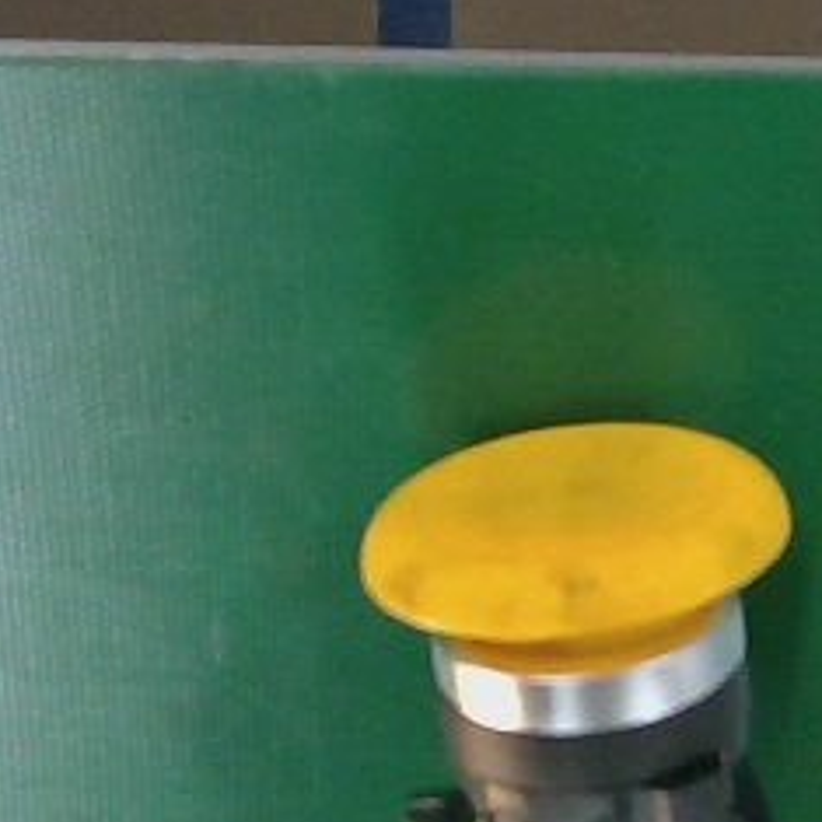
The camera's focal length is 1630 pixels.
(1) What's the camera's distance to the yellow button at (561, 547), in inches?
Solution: 6.0
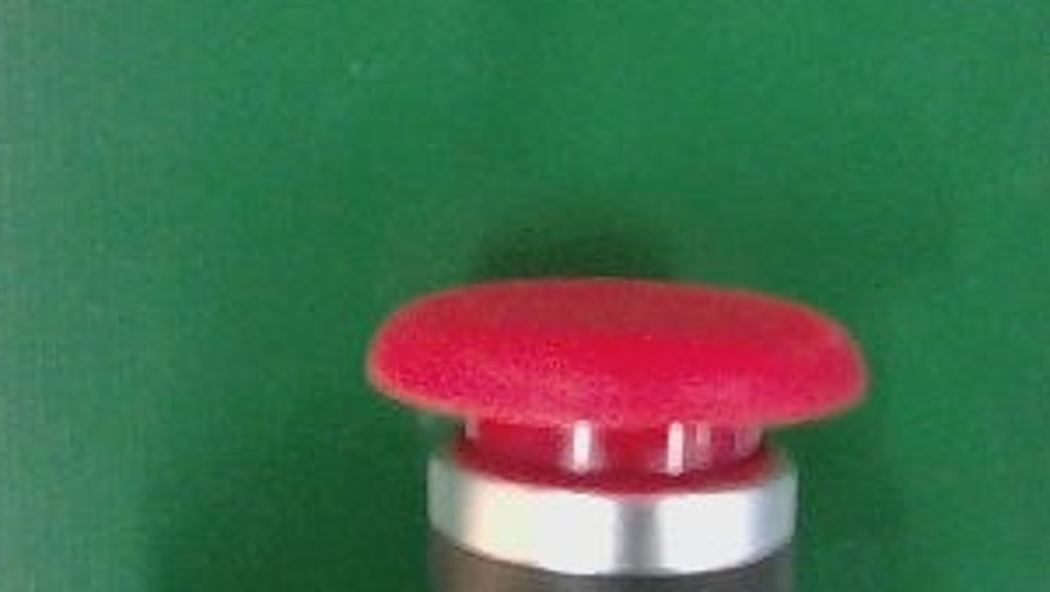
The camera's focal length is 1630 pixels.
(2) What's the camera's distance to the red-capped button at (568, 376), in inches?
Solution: 5.0
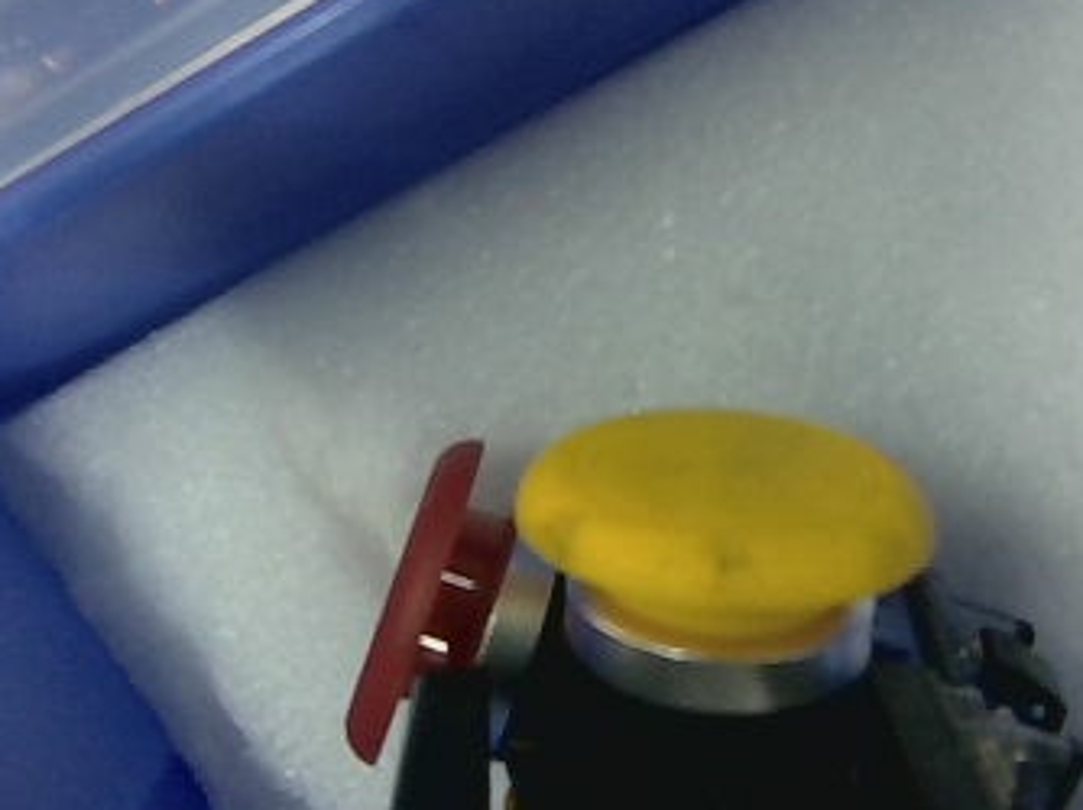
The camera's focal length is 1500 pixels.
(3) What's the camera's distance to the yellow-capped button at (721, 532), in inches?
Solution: 5.7
